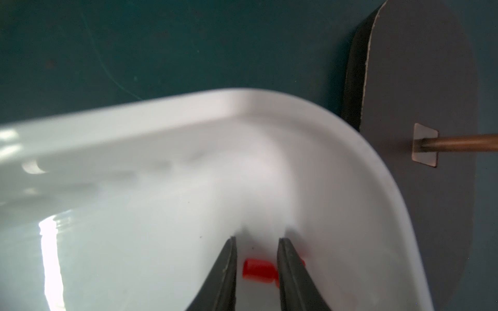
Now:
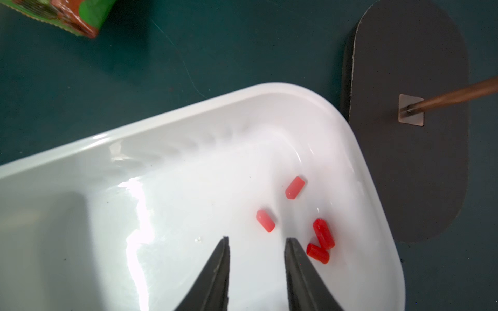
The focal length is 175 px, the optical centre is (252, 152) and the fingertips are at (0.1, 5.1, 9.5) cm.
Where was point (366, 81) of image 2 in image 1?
[381, 100]
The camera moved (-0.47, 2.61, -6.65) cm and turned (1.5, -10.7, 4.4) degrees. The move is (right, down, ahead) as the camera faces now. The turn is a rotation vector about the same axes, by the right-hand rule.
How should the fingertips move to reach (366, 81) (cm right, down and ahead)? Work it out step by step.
Same point in image 1: (381, 100)
Lens distortion: small
With the camera's turn undone = (381, 100) rotated by (-1.5, 10.7, -4.4) degrees = (433, 83)
Shift in x = 433 − 366 = 67 px
Pixels from centre = 433 − 252 = 181 px
Depth = (focal length × move right − pixels from centre × move ahead) ÷ shift = (175 × (-0.47) − 181 × (-6.65)) ÷ 67 = (-82.25 − (-1203.65)) ÷ 67 = 1121.4 ÷ 67 = 16.7 cm
Right of the camera ≈ 10.9 cm
Down from the camera ≈ -6.3 cm
From the fingertips = (right, down, depth) − fingertips = (10.9, -6.3, 16.7) − (0.1, 5.1, 9.5) = (10.8, -11.4, 7.2) cm
Between the fingers? no
